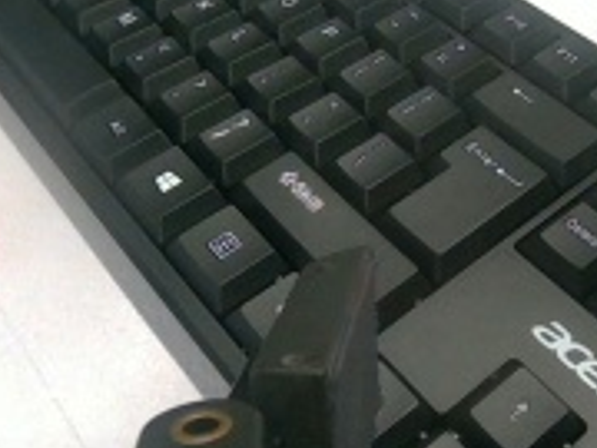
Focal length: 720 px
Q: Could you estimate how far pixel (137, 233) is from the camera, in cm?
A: 16.8 cm
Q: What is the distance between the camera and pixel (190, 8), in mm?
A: 210 mm
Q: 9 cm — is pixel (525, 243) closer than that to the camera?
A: No
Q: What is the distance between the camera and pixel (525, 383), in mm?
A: 126 mm
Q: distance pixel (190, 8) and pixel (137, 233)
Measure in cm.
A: 7.4 cm
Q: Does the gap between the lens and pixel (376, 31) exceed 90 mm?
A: Yes
